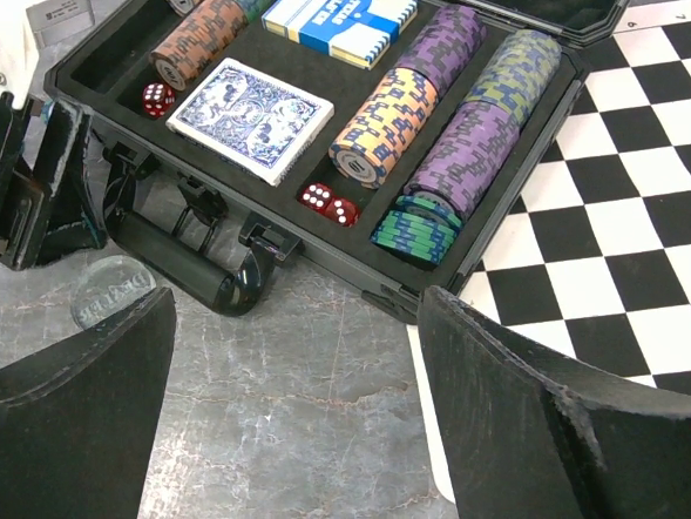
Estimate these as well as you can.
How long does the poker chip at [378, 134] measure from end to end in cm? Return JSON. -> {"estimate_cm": 7.6}
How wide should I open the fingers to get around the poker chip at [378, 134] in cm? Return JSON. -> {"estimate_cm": 3.6}
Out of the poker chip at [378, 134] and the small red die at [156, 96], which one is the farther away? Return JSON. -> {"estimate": "small red die"}
